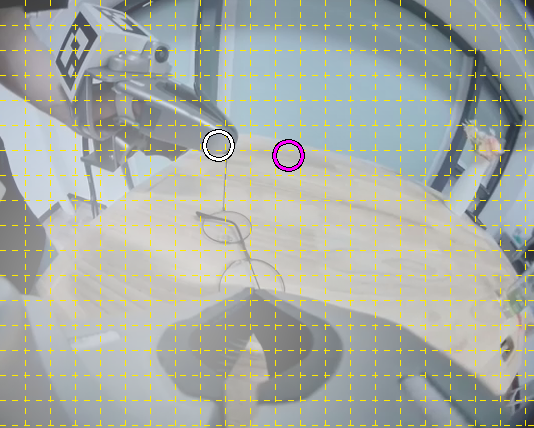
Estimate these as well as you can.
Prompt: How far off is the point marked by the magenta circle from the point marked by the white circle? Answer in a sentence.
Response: The segment joining the point marked by the white circle and the point marked by the magenta circle has a length of 34.3 centimeters.

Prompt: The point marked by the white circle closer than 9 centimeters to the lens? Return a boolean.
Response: False

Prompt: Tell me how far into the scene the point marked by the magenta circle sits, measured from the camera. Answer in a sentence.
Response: The distance between the lens and the point marked by the magenta circle is 42.5 centimeters.

